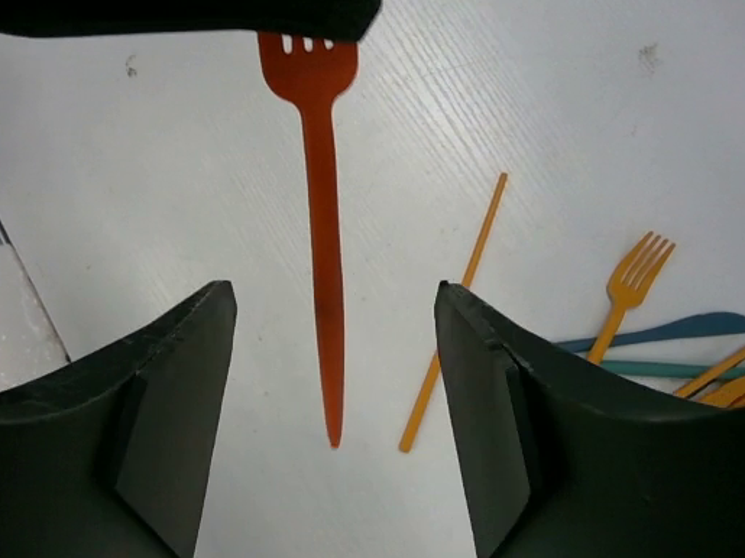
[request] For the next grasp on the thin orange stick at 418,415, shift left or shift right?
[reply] right
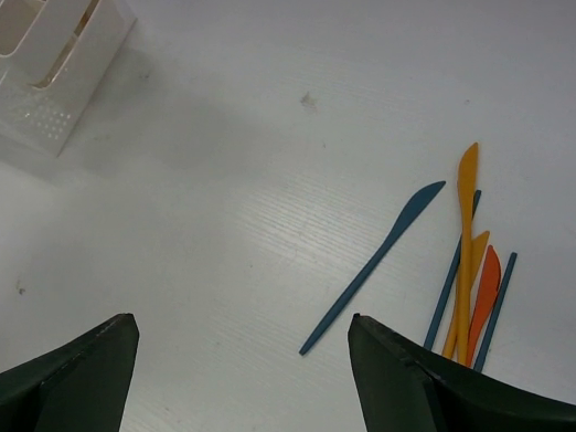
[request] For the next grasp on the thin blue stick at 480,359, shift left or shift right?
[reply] right
